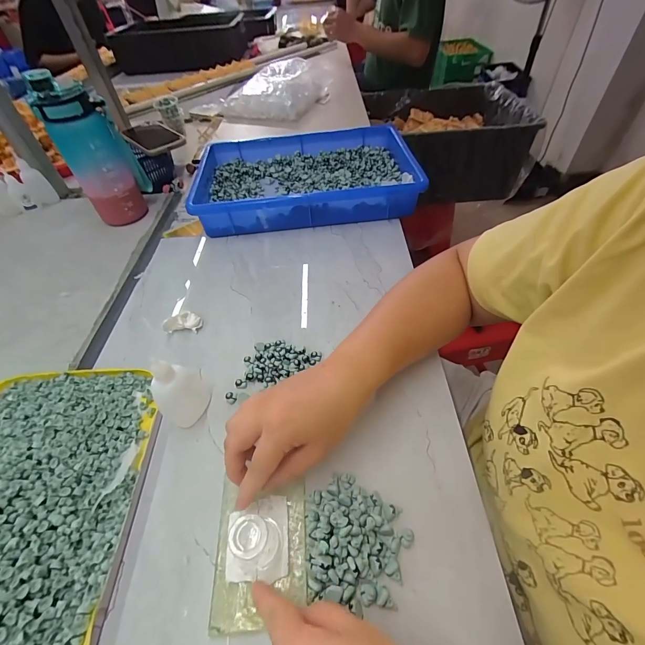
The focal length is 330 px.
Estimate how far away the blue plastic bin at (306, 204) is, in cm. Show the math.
Edges: (185, 201), (426, 175)
Physical size ≈ 43.2 cm
Size in the image = sqrt((426 - 185)^2 + (201 - 175)^2) = 242 px
Depth = focal length * physical size / size in the image = 330 * 43.2 / 242 = 58.9 cm
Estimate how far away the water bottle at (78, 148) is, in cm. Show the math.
Edges: (44, 69), (138, 221)
Physical size ≈ 28.4 cm
Size in the image = sqrt((138 - 44)^2 + (221 - 69)^2) = 179 px
Depth = focal length * physical size / size in the image = 330 * 28.4 / 179 = 52.4 cm
